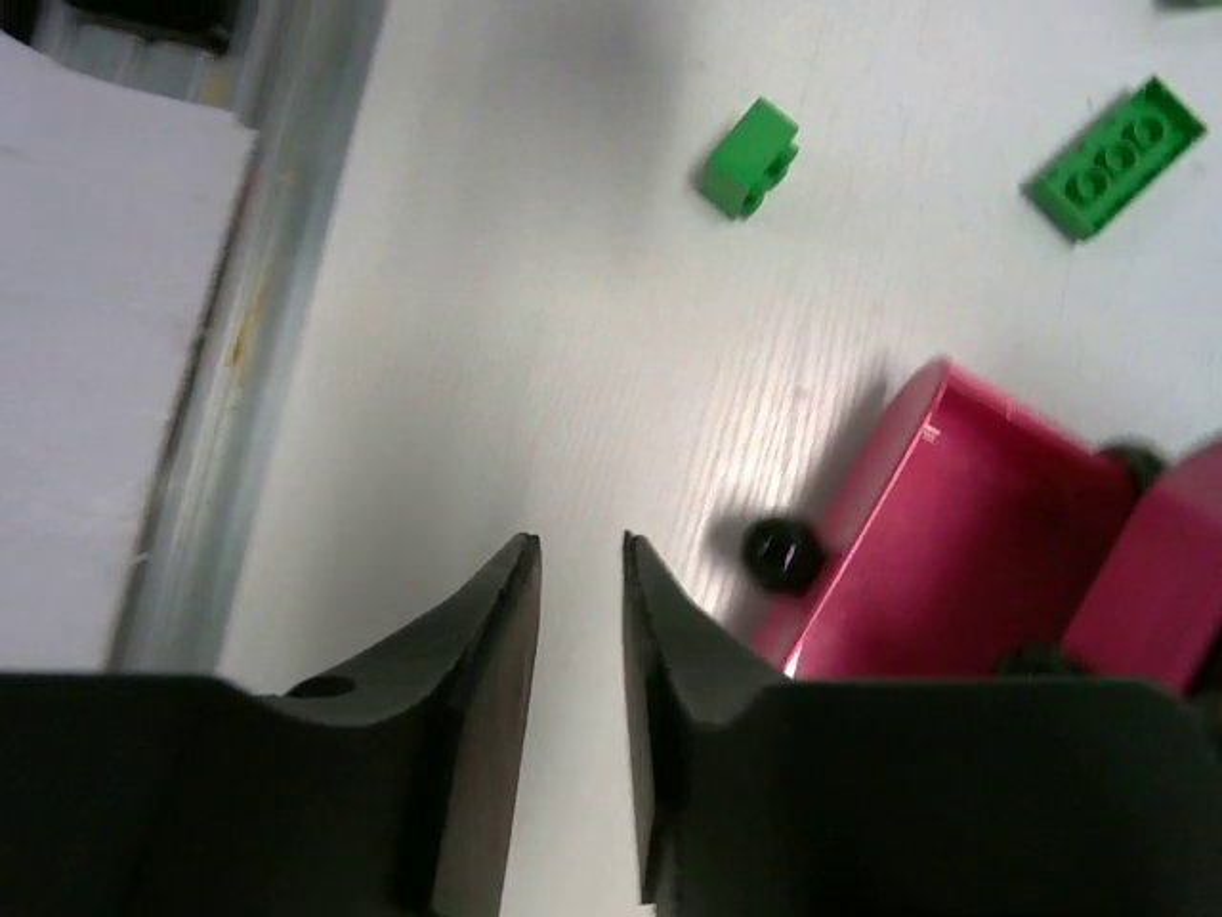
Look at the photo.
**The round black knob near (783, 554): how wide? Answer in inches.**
The round black knob near (783, 554): about 1.1in.

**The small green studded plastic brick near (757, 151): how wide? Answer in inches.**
The small green studded plastic brick near (757, 151): about 1.0in.

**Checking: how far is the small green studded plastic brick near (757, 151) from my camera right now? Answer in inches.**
It's 10.8in away.

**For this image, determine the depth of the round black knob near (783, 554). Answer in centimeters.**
I'd estimate 25.6cm.

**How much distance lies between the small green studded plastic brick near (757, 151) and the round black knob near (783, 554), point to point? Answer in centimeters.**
Roughly 14.8cm in a straight line.

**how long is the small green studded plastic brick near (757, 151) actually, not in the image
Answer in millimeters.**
I'd put the small green studded plastic brick near (757, 151) at 41mm.

